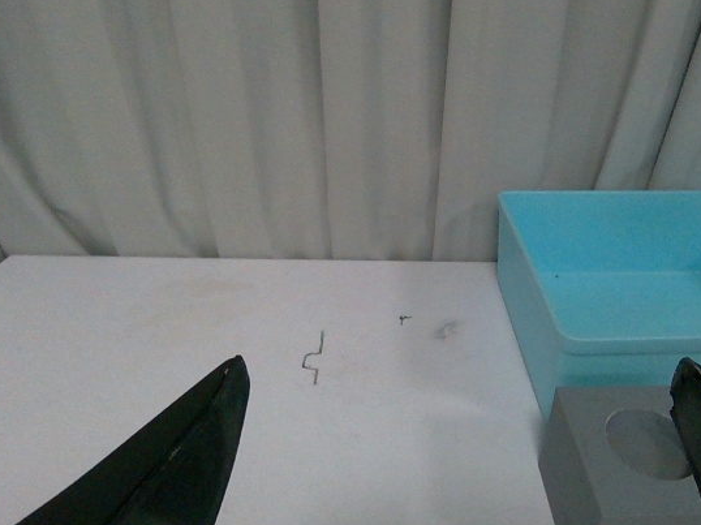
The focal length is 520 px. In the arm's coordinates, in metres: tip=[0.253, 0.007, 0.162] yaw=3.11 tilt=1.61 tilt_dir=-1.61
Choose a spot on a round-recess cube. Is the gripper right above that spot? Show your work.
Round-recess cube: pixel (632, 481)
Where the gripper would land: below the picture
Offset right in the picture: about 0.120 m
Offset up in the picture: about 0.107 m
Picture right, in the arm's axes = (cos(yaw), sin(yaw)) = (cos(3.11), sin(3.11)) = (-1.000, 0.032)
Picture up, in the arm's axes = (-sin(yaw), cos(yaw)) = (-0.032, -1.000)
Move = offset right * picture right + offset up * picture up = 0.120 * (-1.000, 0.032) + 0.107 * (-0.032, -1.000) = (-0.123, -0.103) m
Target = tip + move = (0.253, 0.007) + (-0.123, -0.103) = (0.130, -0.096) m
Length of the move = sqrt((-0.123)^2 + (-0.103)^2) = 0.160 m
Lined up (within 0.02 m)? 0.160 >= 0.02, so no
